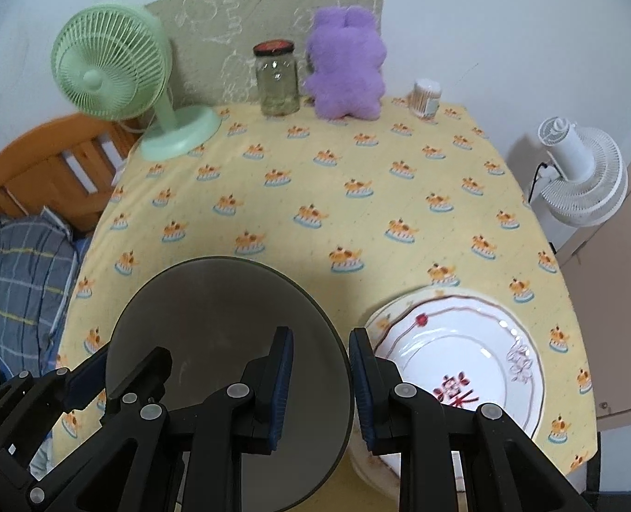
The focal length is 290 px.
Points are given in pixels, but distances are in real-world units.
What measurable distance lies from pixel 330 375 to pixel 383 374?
0.102 ft

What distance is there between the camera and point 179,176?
0.406 metres

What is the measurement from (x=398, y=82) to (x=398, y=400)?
0.610 metres

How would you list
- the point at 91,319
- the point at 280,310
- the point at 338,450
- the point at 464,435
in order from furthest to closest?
the point at 91,319, the point at 280,310, the point at 338,450, the point at 464,435

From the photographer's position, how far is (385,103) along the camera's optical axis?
505mm

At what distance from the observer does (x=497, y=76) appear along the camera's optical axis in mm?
453

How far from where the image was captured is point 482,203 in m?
0.362

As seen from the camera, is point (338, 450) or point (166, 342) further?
point (166, 342)

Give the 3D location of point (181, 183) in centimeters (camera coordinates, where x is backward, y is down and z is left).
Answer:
(-39.7, -11.3, 20.7)

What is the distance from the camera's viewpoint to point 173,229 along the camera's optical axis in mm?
351

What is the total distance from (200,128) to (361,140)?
0.288m

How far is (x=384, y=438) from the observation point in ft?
0.207

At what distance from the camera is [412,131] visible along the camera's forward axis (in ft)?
1.485

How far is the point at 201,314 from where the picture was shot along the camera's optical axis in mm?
136

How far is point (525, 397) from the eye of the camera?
0.603 feet

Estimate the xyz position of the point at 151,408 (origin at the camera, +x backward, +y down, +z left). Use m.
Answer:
(-0.063, 0.043, 0.047)

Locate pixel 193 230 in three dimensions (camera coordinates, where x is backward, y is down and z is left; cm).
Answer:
(-34.8, -3.4, 15.9)

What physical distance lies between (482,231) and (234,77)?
0.530 meters

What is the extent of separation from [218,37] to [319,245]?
0.452 m

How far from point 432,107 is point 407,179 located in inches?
8.27

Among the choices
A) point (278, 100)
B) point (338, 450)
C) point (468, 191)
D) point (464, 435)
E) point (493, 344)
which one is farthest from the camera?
point (278, 100)

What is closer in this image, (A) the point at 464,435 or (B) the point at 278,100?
(A) the point at 464,435

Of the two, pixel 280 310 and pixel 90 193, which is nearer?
pixel 280 310
